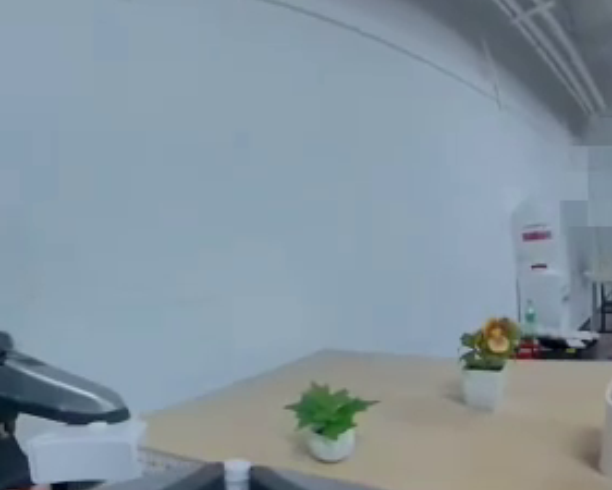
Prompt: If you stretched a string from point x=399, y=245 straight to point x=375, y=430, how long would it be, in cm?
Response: 107.2

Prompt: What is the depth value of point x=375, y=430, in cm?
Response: 46.6

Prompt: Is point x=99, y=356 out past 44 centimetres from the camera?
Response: Yes.

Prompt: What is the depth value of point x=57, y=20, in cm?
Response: 77.2

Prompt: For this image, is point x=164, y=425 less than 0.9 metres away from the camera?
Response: Yes.

